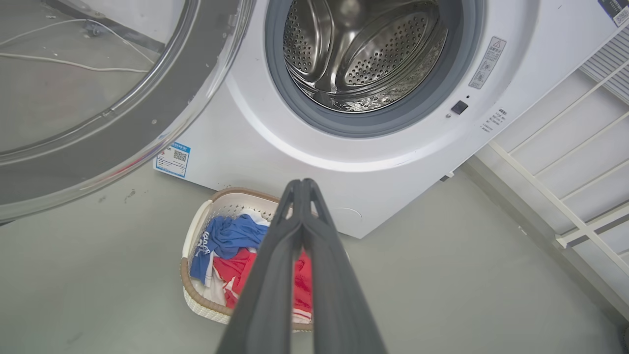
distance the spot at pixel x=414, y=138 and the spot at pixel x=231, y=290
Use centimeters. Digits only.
45.6
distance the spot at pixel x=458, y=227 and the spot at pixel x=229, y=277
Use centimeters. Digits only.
106.2
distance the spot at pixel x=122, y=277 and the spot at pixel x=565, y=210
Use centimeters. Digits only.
221.5
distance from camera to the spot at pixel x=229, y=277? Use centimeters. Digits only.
44.8
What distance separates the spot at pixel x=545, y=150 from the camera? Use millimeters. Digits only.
1526
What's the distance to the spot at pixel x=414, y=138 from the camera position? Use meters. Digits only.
0.499
